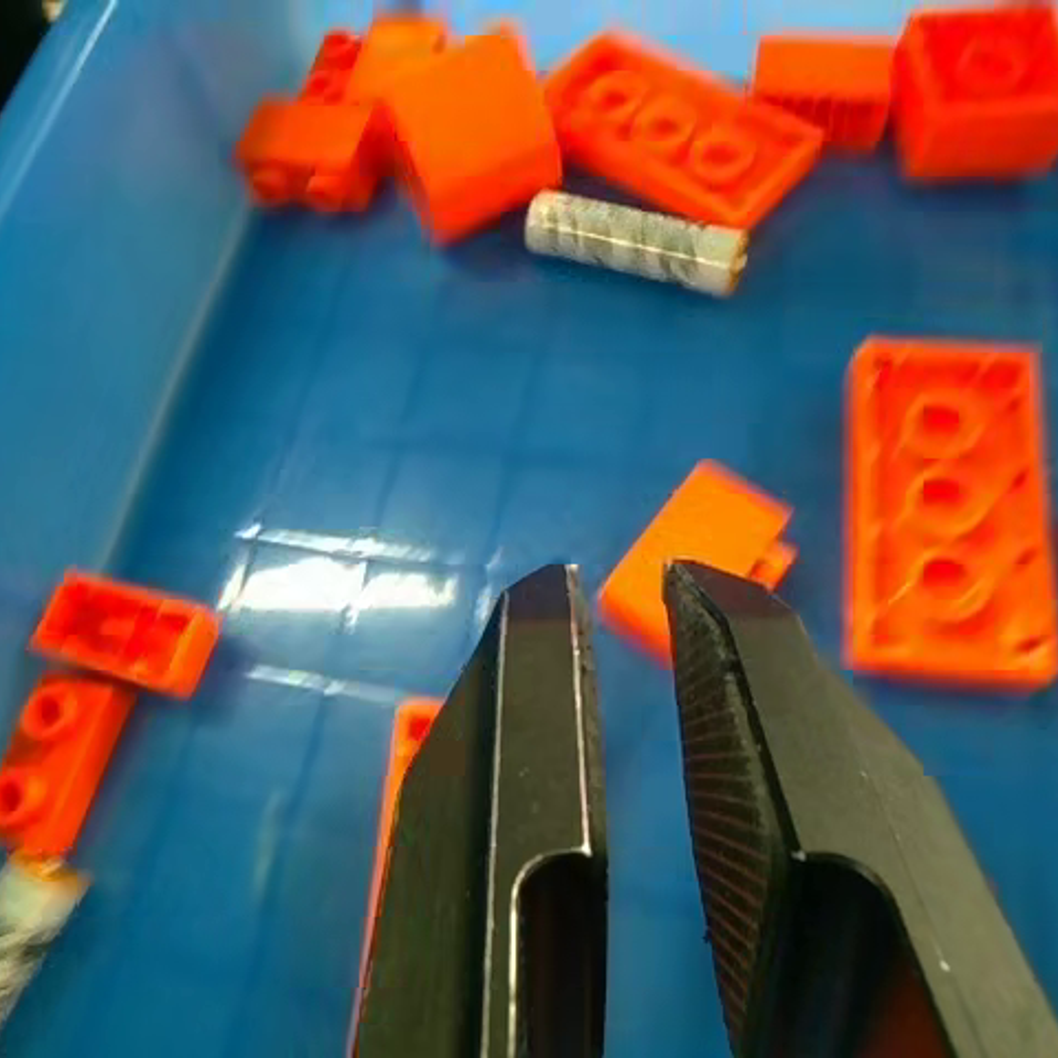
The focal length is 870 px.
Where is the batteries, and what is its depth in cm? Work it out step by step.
Pixel: (631, 239)
Edge pixels: (525, 218), (742, 267)
Apparent size = √((742 − 525)² + (267 − 218)²) = 222 px
True size ≈ 5.2 cm
Distance from the camera = focal length × true size ÷ apparent size = 870 × 5.2 ÷ 222 = 20.4 cm
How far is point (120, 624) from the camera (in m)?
0.178
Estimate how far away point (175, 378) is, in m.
0.216
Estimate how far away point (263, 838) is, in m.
0.168
